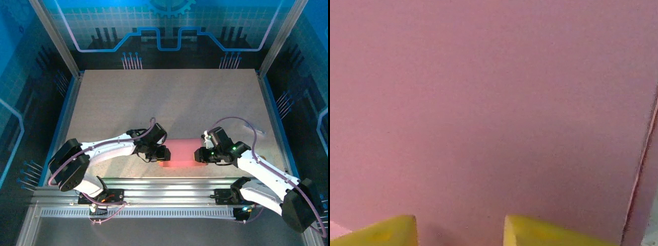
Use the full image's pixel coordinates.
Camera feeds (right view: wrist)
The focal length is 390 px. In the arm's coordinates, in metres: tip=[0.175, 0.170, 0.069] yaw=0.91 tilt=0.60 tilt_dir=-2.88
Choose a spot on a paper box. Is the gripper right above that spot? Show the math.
Paper box: at (433, 27)
Spot straight below the gripper: (474, 221)
Gap right in the picture ≈ -0.016 m
Gap up in the picture ≈ 0.051 m
Picture right, in the arm's axes = (cos(yaw), sin(yaw)) = (cos(0.91), sin(0.91)) = (0.614, 0.790)
Picture up, in the arm's axes = (-sin(yaw), cos(yaw)) = (-0.790, 0.614)
Move = gap right × picture right + gap up × picture up = -0.016 × (0.614, 0.790) + 0.051 × (-0.790, 0.614) = (-0.050, 0.019) m
Goal = tip + move = (0.175, 0.170) + (-0.050, 0.019) = (0.125, 0.189) m
Length of the move = √((-0.050)² + 0.019²) = 0.053 m
Lined up (within 0.02 m)? 0.053 ≥ 0.02, so no
